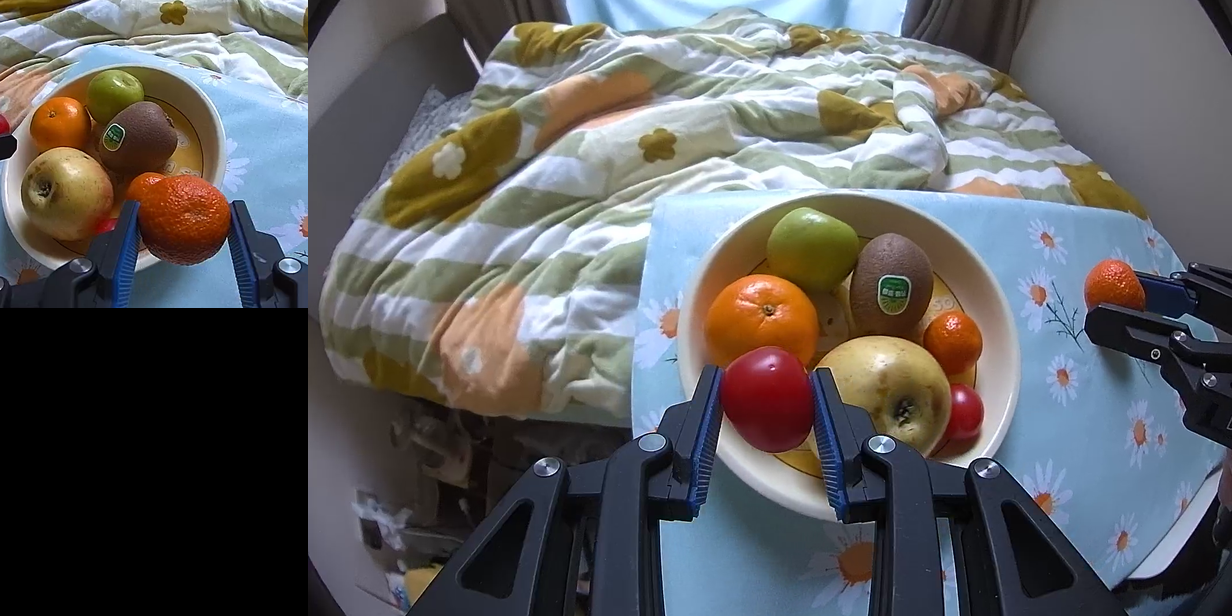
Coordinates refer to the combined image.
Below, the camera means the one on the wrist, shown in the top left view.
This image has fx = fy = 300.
the bumpy mandarin at (185, 219) span across	34mm
